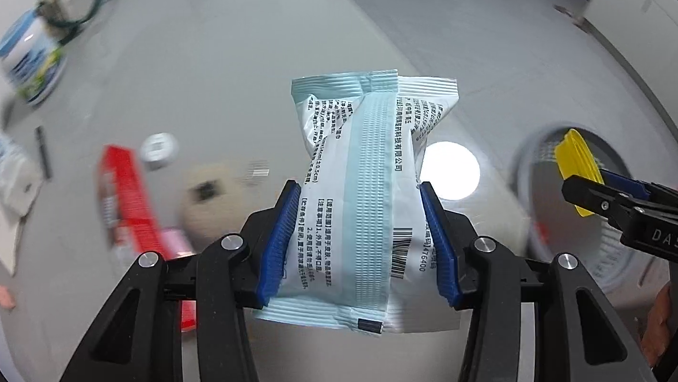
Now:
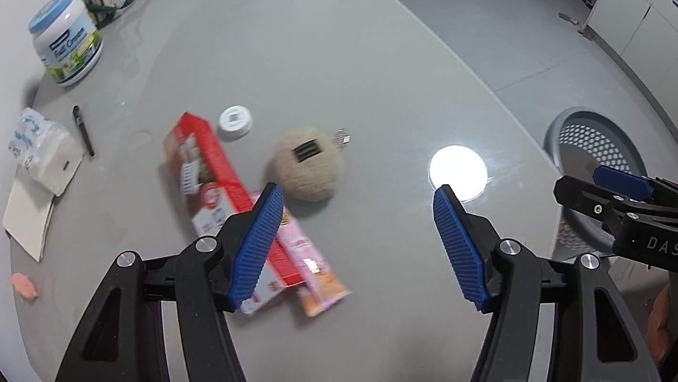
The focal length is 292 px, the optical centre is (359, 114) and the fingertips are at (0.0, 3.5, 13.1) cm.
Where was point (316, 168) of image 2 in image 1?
[215, 211]
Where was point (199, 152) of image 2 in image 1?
[117, 187]
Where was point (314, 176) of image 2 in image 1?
[212, 221]
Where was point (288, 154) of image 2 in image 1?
[192, 194]
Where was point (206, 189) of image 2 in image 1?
[120, 226]
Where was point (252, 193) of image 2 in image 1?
[164, 230]
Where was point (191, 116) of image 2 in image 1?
[114, 149]
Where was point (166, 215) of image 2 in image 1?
[101, 242]
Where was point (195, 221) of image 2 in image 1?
[117, 254]
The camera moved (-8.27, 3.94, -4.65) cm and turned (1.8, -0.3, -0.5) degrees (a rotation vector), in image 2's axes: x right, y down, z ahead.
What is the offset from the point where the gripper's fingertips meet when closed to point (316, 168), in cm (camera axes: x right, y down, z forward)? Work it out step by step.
Same point in image 1: (215, 211)
Lens distortion: too large to triangulate
Estimated depth ~ 26.1 cm
Right of the camera = (x - centre x) * depth / focal length = (316 - 359) * 26.1 / 292 = -3.8 cm
Down from the camera = (y - centre y) * depth / focal length = (168 - 114) * 26.1 / 292 = 4.8 cm
Offset = (right, down, depth) - fingertips = (-3.8, 4.8, 26.1) - (0.0, 3.5, 13.1) = (-3.8, 1.3, 13.0) cm
Between the fingers? no
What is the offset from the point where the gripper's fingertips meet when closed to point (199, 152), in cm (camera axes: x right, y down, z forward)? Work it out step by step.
Same point in image 1: (117, 187)
Lens distortion: too large to triangulate
Estimated depth ~ 25.0 cm
Right of the camera ~ -15.3 cm
Down from the camera ~ 3.6 cm
Offset = (right, down, depth) - fingertips = (-15.3, 3.6, 25.0) - (0.0, 3.5, 13.1) = (-15.3, 0.1, 11.9) cm
Between the fingers? no
